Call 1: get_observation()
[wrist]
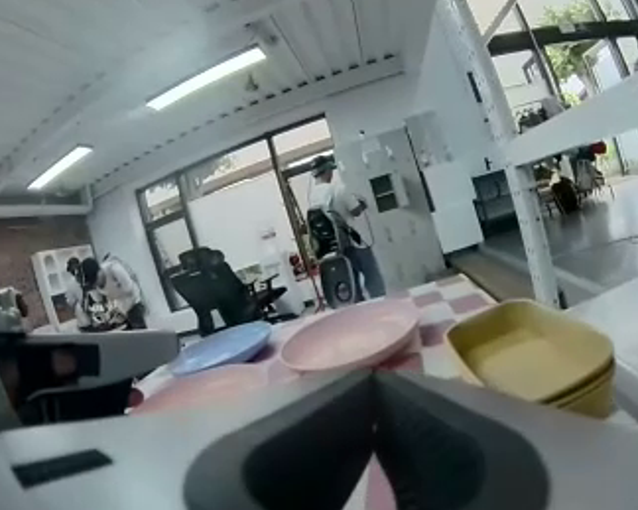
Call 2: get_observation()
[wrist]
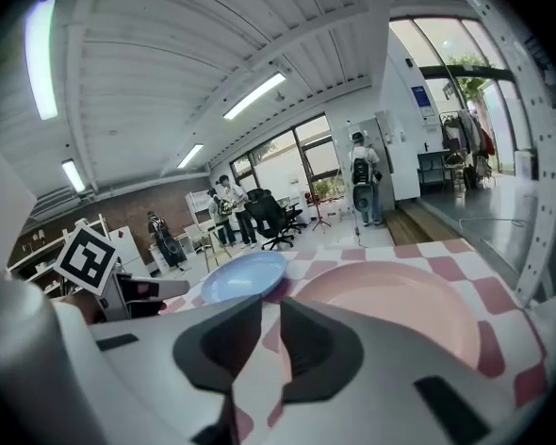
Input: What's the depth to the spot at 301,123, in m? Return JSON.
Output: {"estimate_m": 3.2}
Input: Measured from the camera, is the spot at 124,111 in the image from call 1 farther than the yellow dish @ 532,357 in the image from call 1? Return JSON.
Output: {"estimate": true}
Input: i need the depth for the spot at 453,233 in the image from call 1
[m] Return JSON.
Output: {"estimate_m": 3.1}
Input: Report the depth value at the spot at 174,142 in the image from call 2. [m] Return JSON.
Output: {"estimate_m": 2.6}
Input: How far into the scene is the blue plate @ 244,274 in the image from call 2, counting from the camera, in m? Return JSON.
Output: {"estimate_m": 0.4}
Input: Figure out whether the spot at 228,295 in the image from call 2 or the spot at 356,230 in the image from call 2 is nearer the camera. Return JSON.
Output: {"estimate": "spot at 228,295 in the image from call 2"}
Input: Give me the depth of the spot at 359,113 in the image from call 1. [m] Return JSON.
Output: {"estimate_m": 3.6}
